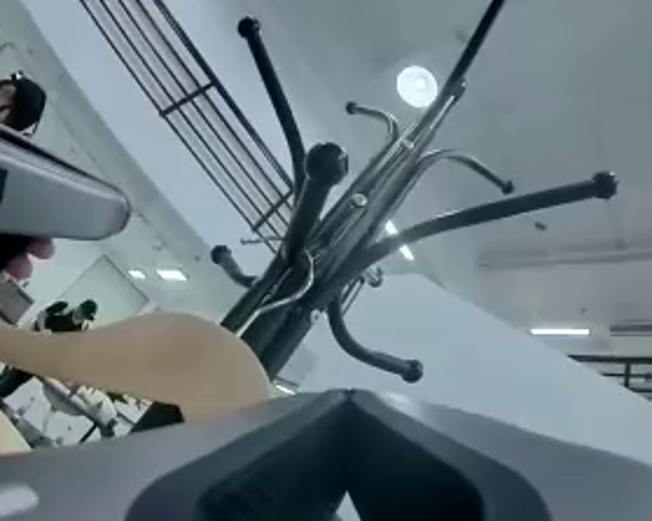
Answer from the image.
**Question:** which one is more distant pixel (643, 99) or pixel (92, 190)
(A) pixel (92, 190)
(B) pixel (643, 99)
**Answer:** (B) pixel (643, 99)

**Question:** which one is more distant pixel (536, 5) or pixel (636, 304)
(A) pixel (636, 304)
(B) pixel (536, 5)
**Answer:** (A) pixel (636, 304)

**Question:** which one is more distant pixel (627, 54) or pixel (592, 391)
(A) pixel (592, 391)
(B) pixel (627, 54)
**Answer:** (B) pixel (627, 54)

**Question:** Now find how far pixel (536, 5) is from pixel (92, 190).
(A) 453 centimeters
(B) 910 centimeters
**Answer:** (A) 453 centimeters

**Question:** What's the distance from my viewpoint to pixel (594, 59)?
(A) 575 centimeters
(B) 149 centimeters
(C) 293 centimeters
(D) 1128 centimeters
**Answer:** (C) 293 centimeters

